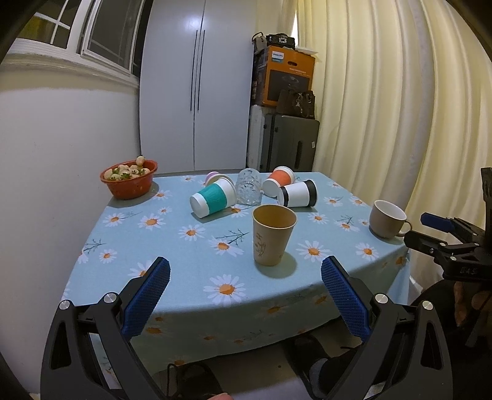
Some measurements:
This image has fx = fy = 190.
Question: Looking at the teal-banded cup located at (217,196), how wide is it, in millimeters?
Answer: Around 61 millimeters, I'd say.

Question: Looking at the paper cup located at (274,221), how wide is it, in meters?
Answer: Around 0.056 meters, I'd say.

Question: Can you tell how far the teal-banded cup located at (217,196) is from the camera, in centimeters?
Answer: It's roughly 41.3 centimeters from the lens.

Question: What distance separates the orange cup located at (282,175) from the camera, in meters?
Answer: 0.537 meters, roughly.

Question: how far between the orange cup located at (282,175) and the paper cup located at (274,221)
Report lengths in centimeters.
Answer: Looks like 25.0 centimeters.

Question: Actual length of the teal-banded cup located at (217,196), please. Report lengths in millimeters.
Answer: Probably 107 millimeters.

